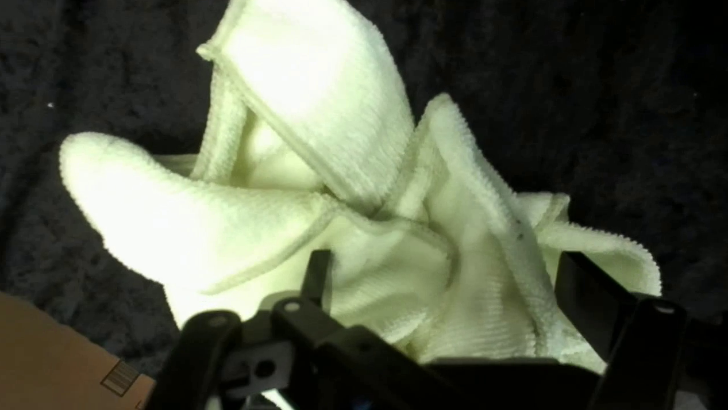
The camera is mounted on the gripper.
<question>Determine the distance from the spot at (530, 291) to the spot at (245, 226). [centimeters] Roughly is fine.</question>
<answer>roughly 11 cm</answer>
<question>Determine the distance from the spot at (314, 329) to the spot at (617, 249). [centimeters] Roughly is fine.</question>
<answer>roughly 12 cm</answer>
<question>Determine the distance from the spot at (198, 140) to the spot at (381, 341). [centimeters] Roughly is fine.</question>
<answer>roughly 14 cm</answer>
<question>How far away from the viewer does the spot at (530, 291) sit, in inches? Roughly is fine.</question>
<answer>roughly 6 in</answer>
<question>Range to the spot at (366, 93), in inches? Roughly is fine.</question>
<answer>roughly 6 in</answer>
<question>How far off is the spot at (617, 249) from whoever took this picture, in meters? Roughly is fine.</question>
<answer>roughly 0.16 m</answer>
